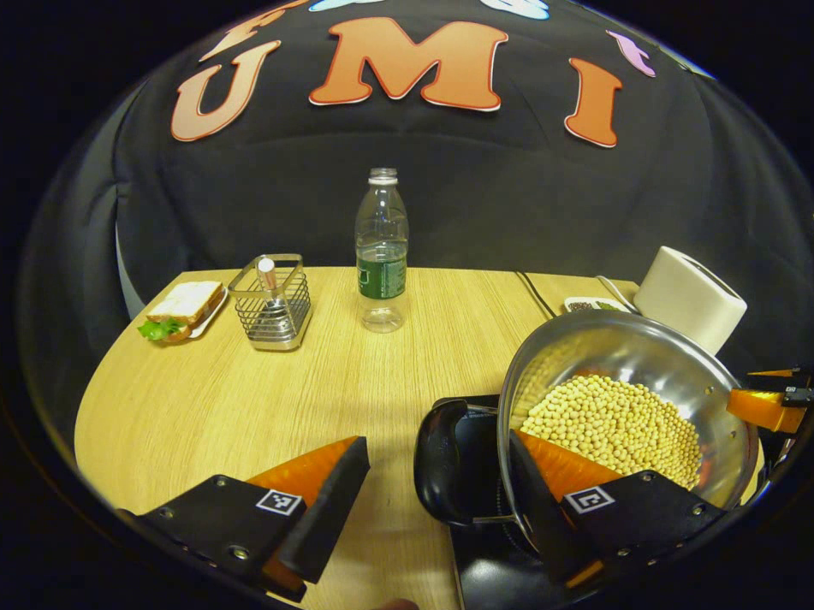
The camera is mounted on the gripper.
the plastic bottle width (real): 2.3 inches
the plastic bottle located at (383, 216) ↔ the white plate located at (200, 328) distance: 13.1 inches
